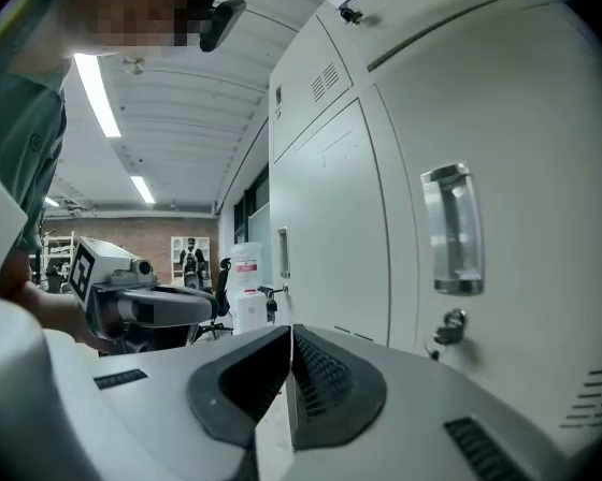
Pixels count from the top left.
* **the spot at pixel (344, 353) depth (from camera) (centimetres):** 6.5
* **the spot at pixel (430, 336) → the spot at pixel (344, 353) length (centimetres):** 11.7
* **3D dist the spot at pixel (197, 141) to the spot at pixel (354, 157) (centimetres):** 260.0
